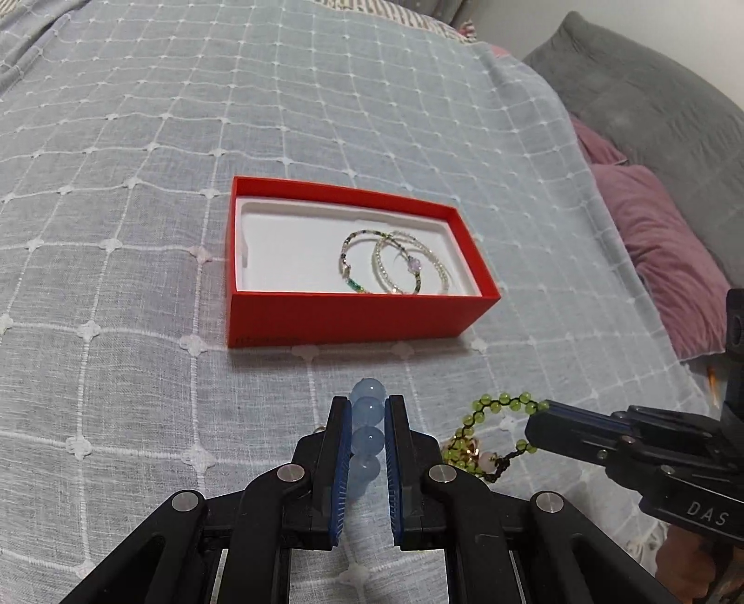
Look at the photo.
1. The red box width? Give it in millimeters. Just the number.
109
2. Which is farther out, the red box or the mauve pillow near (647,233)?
mauve pillow
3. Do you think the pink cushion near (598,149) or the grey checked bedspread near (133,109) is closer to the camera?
grey checked bedspread
